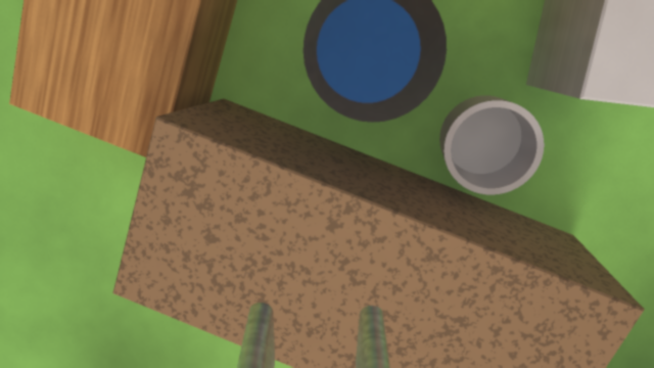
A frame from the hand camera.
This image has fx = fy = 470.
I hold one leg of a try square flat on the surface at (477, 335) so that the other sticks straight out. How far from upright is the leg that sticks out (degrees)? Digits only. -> 0
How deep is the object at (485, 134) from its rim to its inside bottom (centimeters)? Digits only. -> 2.7
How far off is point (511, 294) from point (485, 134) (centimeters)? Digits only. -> 9.0
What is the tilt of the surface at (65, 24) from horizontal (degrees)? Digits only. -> 0
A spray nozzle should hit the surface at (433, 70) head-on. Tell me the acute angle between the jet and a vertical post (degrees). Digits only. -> 60
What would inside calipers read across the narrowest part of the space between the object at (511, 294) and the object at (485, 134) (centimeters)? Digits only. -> 0.8
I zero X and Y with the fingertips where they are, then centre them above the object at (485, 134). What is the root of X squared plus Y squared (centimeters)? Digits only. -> 7.0
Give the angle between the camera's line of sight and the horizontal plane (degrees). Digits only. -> 72
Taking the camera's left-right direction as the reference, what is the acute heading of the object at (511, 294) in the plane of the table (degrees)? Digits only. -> 20
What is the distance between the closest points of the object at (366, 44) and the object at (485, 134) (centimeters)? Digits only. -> 2.1
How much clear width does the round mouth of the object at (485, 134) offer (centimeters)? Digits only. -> 3.8
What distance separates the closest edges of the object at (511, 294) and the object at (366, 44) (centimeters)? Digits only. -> 2.7
